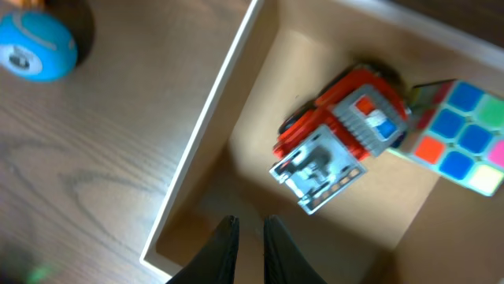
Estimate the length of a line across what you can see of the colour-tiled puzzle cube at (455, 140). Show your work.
True size ~ 5.6 cm
Edges: (441, 173), (478, 87)
Size in the image = sqrt((478 - 441)**2 + (173 - 87)**2) = 94 px
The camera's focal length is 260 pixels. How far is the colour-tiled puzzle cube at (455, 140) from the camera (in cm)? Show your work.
Distance from the camera = focal length * true size / size in the image = 260 * 5.6 / 94 = 15.5 cm
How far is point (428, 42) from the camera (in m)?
0.132
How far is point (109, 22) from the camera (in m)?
0.245
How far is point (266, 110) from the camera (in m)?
0.232
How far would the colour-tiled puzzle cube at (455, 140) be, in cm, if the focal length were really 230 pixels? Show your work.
Distance from the camera = focal length * true size / size in the image = 230 * 5.6 / 94 = 13.7 cm
